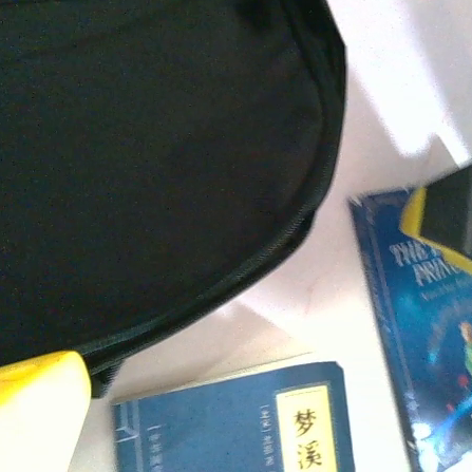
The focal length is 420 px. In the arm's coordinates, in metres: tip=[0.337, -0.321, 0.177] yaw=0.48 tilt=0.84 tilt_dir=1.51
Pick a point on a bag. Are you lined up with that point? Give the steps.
Bag: at (145, 115)
Spot straight below the gripper: (149, 343)
Offset right in the image ≈ -0.019 m
Offset up in the image ≈ 0.110 m
Image right, in the arm's axes = (cos(yaw), sin(yaw)) = (cos(0.48), sin(0.48)) = (0.887, 0.462)
Image up, in the arm's axes = (-sin(yaw), cos(yaw)) = (-0.462, 0.887)
Move = offset right × image right + offset up × image up = -0.019 × (0.887, 0.462) + 0.110 × (-0.462, 0.887) = (-0.068, 0.089) m
Target = tip + move = (0.337, -0.321) + (-0.068, 0.089) = (0.269, -0.232) m
Distance to move = √((-0.068)² + 0.089²) = 0.112 m
Lined up (within 0.02 m)? 0.112 ≥ 0.02, so no
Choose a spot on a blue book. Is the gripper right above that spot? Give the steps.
Blue book: at (279, 419)
Spot straight below the gripper: (149, 343)
Offset right in the image ≈ 0.073 m
Offset up in the image ≈ -0.044 m
Image right, in the arm's axes = (cos(yaw), sin(yaw)) = (cos(0.48), sin(0.48)) = (0.887, 0.462)
Image up, in the arm's axes = (-sin(yaw), cos(yaw)) = (-0.462, 0.887)
Move = offset right × image right + offset up × image up = 0.073 × (0.887, 0.462) + (-0.044) × (-0.462, 0.887) = (0.085, -0.005) m
Target = tip + move = (0.337, -0.321) + (0.085, -0.005) = (0.422, -0.326) m
Distance to move = √(0.085² + (-0.005)²) = 0.085 m
Lined up (within 0.02 m)? 0.085 ≥ 0.02, so no
